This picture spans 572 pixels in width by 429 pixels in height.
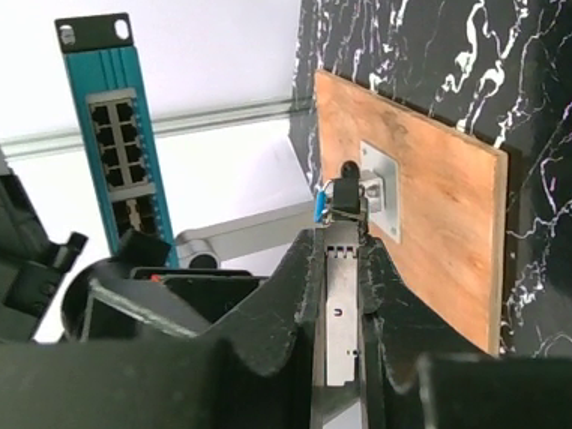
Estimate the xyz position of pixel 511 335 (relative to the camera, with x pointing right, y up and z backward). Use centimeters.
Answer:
(19.9, -10.7, -50.3)

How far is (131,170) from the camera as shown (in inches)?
15.75

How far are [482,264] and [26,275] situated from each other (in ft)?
1.199

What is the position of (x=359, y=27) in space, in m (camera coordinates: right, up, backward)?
(0.087, 0.222, -0.678)

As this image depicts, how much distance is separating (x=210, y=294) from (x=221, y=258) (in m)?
0.356

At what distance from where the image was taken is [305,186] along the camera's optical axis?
1058 millimetres

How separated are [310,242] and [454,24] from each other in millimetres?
415

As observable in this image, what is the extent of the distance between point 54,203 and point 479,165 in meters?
0.737

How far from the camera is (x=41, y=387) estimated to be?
3.5 centimetres

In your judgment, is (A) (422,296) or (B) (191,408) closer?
(B) (191,408)

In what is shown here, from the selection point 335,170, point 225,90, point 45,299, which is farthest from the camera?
point 225,90

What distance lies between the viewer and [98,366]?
0.036 metres

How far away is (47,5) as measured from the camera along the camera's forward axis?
0.847 meters

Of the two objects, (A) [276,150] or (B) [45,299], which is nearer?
(B) [45,299]

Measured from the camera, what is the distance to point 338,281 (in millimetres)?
140

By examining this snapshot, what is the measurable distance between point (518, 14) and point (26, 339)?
36.7 cm

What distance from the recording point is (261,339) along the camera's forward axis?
8.3cm

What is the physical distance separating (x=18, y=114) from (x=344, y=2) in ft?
1.880

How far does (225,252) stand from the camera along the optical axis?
1.905 ft

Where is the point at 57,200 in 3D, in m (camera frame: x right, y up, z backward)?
(-0.364, 0.024, -0.988)

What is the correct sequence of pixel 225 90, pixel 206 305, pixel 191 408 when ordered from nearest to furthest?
pixel 191 408 → pixel 206 305 → pixel 225 90

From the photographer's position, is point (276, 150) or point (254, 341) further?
point (276, 150)

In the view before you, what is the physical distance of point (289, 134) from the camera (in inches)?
43.21
